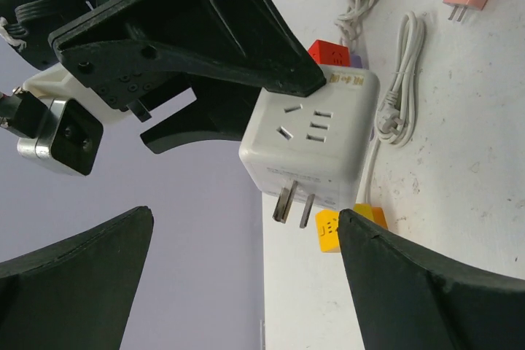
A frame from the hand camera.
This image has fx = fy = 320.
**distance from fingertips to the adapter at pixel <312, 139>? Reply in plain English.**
Distance from the fingertips to the adapter at pixel <312, 139>: 4.7 centimetres.

